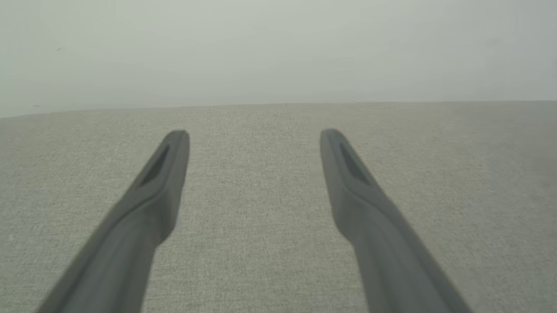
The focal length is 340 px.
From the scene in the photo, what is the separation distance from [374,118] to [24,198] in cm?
41.3

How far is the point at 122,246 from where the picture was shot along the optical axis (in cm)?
7.0

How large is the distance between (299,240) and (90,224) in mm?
173

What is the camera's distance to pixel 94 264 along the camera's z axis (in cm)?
6.6

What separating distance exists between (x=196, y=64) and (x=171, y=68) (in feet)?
0.16

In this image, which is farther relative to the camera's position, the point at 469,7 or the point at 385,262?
the point at 469,7

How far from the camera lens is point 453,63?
2.297ft

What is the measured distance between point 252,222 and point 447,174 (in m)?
0.21

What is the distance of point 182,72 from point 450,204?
51.0 cm

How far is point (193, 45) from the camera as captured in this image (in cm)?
60.7

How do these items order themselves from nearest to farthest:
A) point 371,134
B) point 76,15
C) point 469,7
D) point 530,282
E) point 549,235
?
point 530,282, point 549,235, point 371,134, point 76,15, point 469,7

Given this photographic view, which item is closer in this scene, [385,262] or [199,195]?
[385,262]

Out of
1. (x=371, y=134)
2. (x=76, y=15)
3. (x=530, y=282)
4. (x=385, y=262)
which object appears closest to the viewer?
(x=385, y=262)

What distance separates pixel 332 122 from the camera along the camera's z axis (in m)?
0.45

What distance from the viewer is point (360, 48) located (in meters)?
0.65

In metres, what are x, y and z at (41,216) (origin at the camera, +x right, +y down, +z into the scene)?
(-0.203, 0.052, 0.286)

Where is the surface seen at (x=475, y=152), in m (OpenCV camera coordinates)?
(0.230, -0.005, 0.398)

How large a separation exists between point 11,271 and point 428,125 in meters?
0.46

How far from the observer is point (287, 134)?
42.1 cm

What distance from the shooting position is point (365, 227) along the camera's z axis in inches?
2.94

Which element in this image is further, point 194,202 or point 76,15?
point 76,15

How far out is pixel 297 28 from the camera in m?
0.61

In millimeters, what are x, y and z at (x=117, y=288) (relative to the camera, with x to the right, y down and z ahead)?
(-30, 25, 65)
